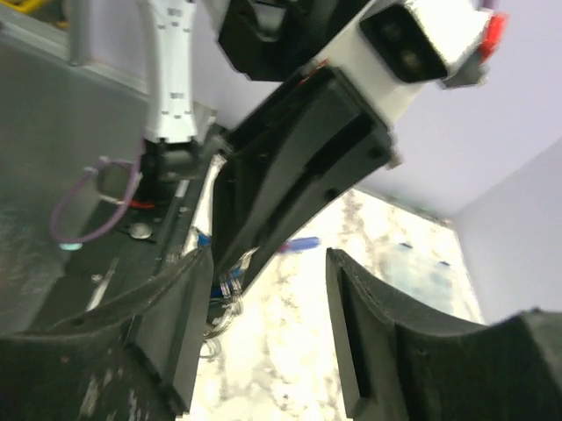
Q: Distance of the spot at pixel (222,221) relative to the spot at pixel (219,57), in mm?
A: 617 mm
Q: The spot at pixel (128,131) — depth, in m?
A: 0.67 m
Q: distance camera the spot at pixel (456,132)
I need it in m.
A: 0.81 m
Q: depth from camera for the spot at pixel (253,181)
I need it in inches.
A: 8 in
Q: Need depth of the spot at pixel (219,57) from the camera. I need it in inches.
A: 28 in
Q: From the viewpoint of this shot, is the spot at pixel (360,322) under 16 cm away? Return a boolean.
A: true
